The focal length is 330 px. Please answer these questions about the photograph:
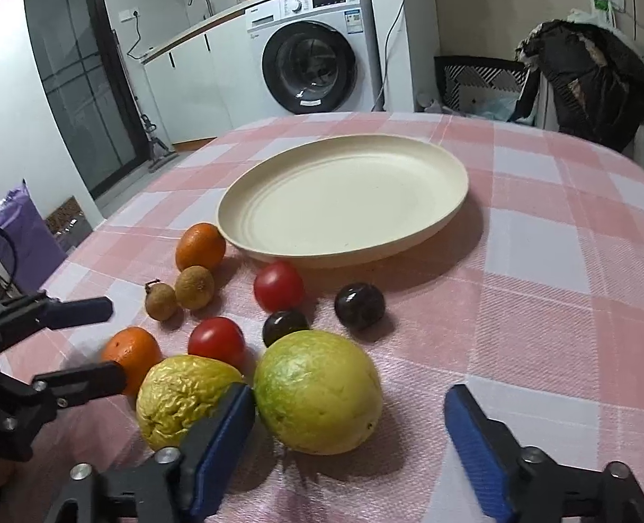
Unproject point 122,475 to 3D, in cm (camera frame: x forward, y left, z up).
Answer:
(6.0, 5.5, -5.3)

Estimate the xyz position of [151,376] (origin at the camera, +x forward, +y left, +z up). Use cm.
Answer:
(11.1, 7.0, -4.3)

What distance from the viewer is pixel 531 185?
24.8cm

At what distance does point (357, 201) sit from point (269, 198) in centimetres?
8.5

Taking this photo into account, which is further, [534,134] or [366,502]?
[534,134]

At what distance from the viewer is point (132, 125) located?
2102 millimetres

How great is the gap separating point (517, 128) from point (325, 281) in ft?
1.21

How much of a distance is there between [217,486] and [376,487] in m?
0.07

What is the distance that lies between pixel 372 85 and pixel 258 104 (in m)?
0.80

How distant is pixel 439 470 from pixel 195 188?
0.39 metres

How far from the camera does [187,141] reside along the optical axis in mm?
2302

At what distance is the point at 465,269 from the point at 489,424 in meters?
0.12

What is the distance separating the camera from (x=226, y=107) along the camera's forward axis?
1888 millimetres

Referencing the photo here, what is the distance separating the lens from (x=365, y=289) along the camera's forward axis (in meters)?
0.16

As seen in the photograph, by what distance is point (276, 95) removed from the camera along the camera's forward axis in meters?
1.47

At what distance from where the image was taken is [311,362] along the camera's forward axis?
10.3 centimetres

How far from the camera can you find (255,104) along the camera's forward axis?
1761 mm

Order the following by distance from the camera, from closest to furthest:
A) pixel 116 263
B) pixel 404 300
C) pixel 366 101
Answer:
pixel 404 300 < pixel 116 263 < pixel 366 101

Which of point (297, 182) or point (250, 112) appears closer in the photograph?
point (297, 182)

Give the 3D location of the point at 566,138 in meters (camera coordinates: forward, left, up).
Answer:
(0.334, -0.330, 0.189)

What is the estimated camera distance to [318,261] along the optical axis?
179 millimetres

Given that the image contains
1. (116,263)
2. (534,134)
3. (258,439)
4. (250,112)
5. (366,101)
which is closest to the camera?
(258,439)

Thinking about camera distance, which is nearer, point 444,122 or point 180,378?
point 180,378
